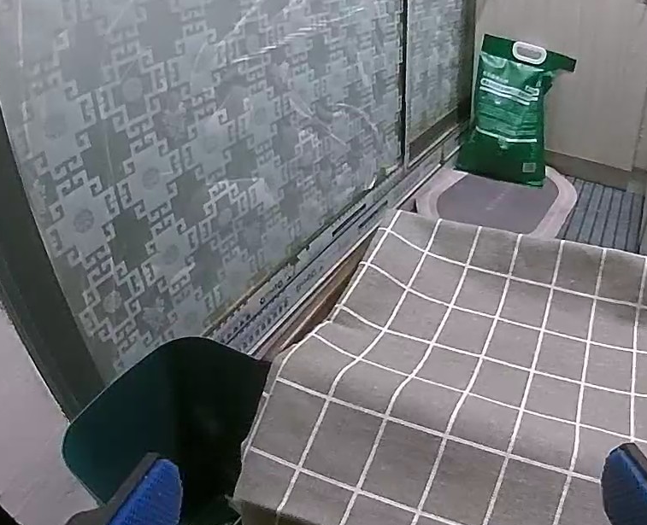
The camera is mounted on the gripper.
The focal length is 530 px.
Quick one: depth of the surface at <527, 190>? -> 141.6 cm.
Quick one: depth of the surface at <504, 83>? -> 137.6 cm.
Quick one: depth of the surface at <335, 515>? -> 23.3 cm.
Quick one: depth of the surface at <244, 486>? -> 25.1 cm.
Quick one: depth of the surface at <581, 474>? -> 21.4 cm.
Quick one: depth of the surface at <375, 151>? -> 114.8 cm.
